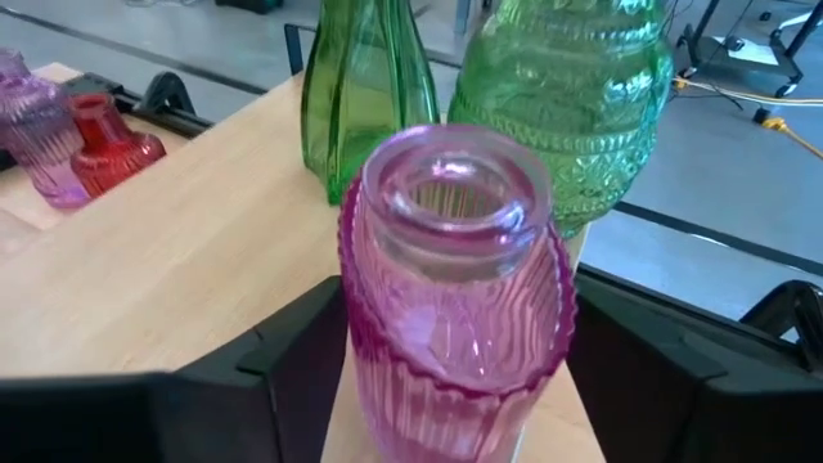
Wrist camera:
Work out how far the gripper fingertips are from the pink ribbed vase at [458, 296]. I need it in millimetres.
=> roughly 24 mm
